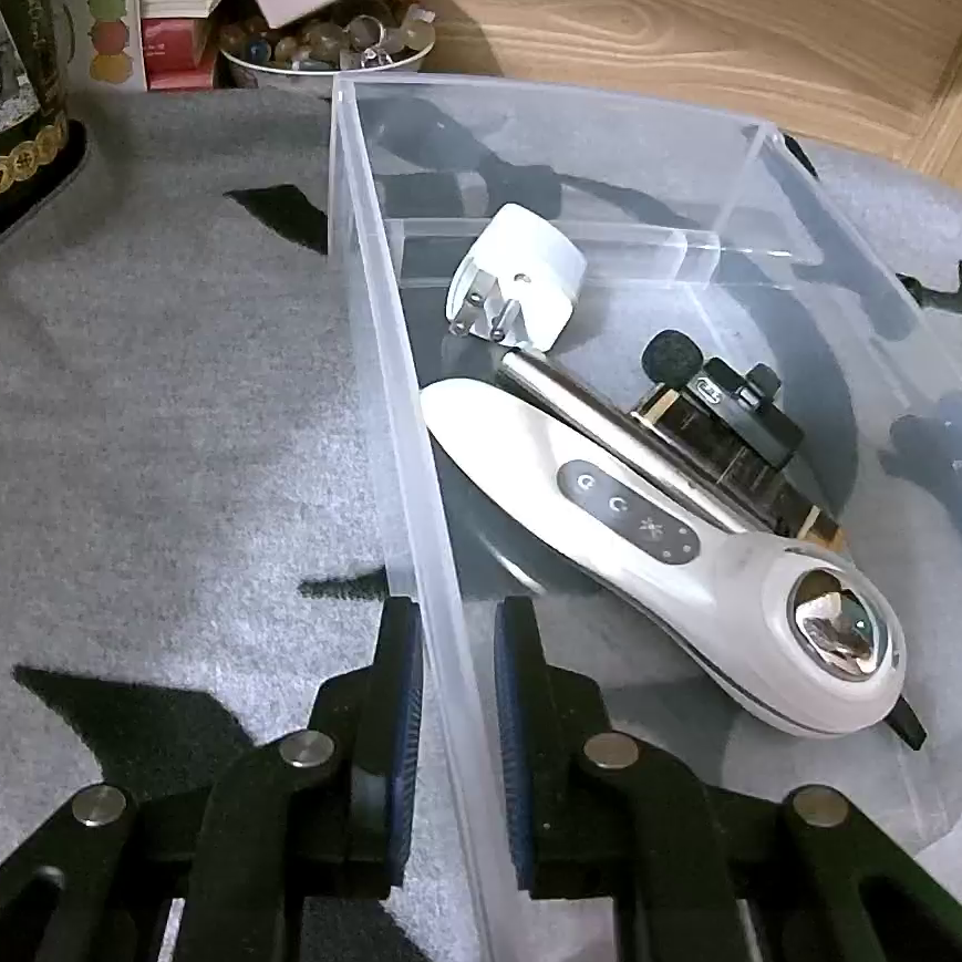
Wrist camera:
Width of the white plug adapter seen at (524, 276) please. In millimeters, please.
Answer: About 37 mm.
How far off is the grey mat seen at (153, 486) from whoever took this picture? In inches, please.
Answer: About 6.9 in.
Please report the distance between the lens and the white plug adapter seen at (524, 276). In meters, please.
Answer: About 0.201 m.
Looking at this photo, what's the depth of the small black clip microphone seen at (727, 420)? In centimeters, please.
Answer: About 20.1 cm.
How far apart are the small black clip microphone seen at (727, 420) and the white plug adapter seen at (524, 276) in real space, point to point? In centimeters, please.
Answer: About 7.7 cm.
